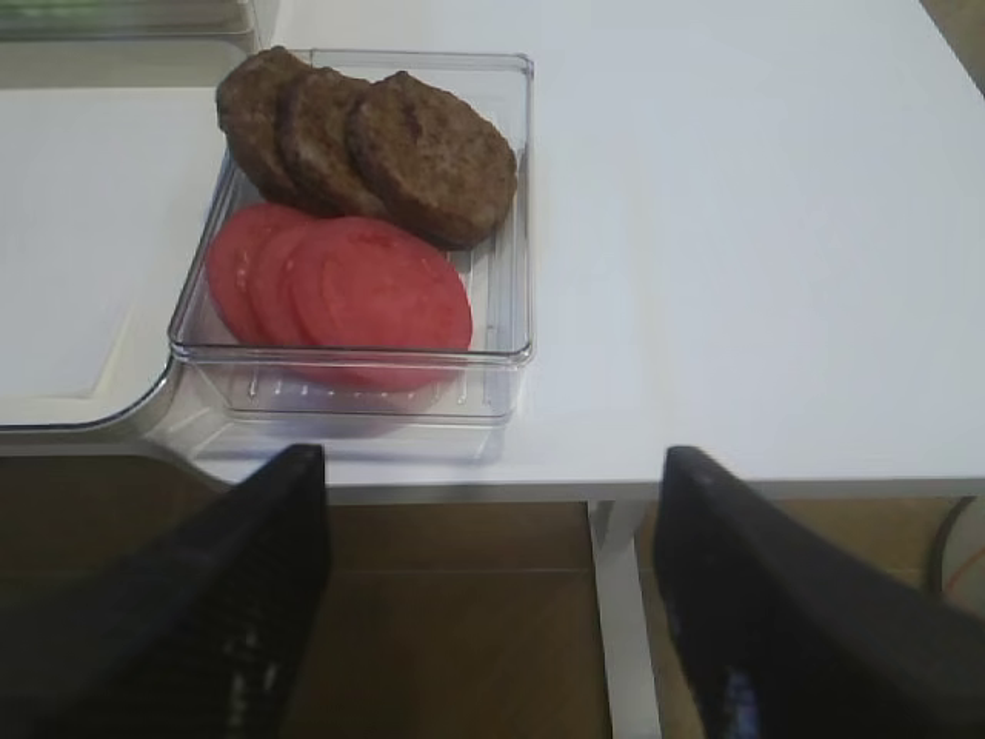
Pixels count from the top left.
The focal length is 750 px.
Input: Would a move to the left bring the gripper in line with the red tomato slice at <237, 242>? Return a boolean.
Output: true
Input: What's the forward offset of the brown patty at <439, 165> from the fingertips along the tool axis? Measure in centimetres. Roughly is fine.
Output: Roughly 25 cm.
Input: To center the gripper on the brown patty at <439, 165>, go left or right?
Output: Confirmed: left.
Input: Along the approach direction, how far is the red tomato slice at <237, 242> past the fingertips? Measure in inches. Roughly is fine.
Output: 8 in more.
